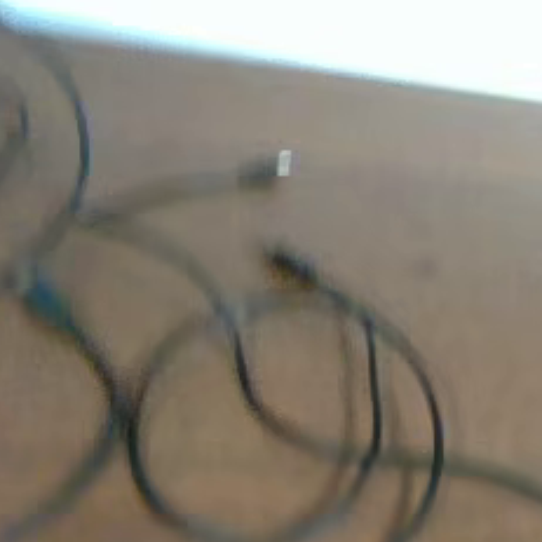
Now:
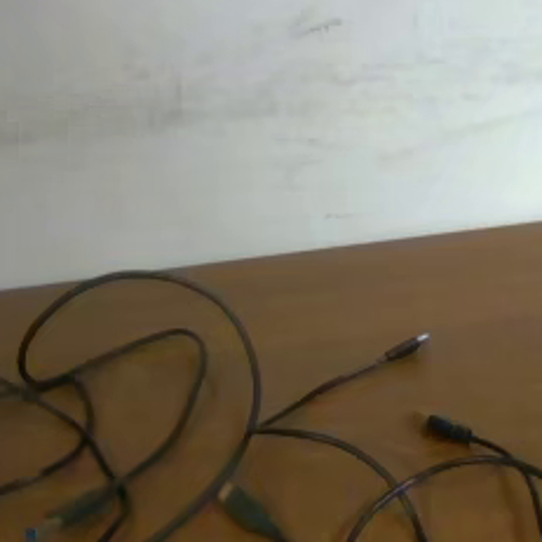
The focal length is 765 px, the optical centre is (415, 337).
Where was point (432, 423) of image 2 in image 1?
[277, 257]
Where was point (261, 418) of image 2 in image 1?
[84, 212]
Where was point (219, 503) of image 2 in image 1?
[16, 293]
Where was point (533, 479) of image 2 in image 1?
[374, 335]
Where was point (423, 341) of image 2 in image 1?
[283, 167]
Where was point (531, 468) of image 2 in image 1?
[374, 323]
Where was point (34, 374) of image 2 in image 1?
out of view
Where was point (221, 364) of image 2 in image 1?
[45, 142]
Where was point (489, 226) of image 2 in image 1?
[377, 73]
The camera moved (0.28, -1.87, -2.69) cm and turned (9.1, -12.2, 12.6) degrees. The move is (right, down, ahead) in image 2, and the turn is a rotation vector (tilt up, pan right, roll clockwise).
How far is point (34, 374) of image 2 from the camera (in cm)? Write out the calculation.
In image 1: out of view, so can't triangulate
Depth ≈ 50.3 cm
